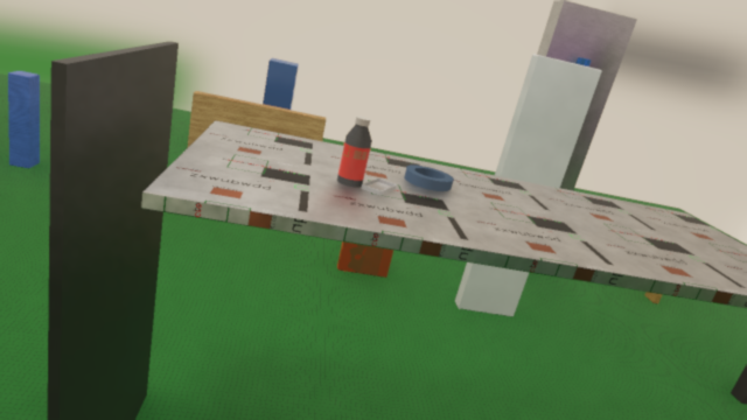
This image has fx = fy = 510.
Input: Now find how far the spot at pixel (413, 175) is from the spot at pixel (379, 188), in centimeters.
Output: 12.3 cm.
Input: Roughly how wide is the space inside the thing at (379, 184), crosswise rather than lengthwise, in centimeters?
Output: 4.3 cm.
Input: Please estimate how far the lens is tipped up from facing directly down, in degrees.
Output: 71°.
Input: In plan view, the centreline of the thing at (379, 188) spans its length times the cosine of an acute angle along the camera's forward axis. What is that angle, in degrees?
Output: 22°.
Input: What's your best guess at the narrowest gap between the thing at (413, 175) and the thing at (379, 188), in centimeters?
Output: 7.7 cm.
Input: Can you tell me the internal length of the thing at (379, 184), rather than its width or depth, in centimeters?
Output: 7.8 cm.
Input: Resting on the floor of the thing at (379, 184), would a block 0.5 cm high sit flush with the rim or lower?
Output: Yes.
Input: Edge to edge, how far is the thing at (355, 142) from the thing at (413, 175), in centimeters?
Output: 14.1 cm.
